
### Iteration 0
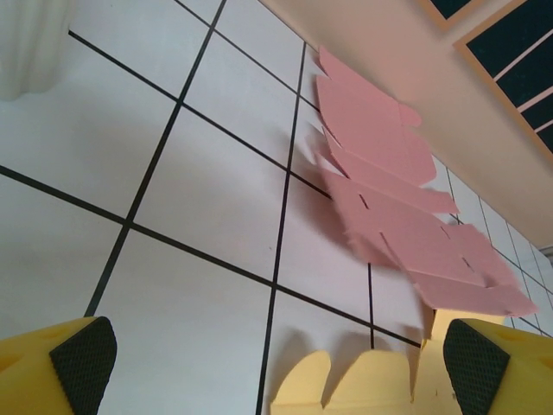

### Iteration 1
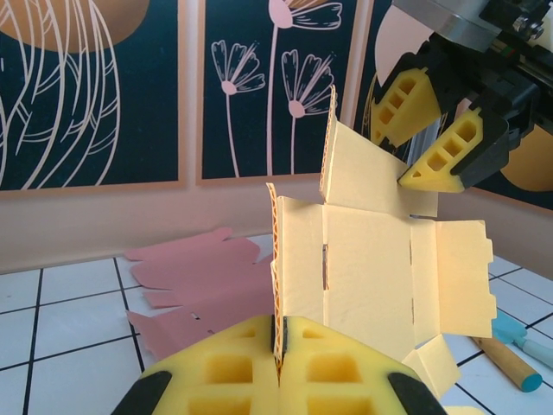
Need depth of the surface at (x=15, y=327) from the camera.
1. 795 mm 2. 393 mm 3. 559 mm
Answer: 2.
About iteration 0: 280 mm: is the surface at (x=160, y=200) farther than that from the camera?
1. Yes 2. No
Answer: 2.
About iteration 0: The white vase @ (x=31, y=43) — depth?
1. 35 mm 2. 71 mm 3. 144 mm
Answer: 3.
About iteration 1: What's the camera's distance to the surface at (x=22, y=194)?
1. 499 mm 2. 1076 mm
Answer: 1.
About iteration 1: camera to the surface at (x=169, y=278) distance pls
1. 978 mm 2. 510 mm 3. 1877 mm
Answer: 2.
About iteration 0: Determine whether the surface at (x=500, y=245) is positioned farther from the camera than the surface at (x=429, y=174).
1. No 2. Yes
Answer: 2.
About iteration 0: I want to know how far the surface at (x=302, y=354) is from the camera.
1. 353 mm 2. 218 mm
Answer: 2.
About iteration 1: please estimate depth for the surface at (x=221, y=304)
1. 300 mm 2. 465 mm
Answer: 2.
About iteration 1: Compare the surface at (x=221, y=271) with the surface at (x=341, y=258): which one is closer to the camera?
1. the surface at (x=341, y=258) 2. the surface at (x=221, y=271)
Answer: 1.
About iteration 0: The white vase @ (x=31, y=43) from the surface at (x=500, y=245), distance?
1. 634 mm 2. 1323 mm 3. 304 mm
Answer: 1.
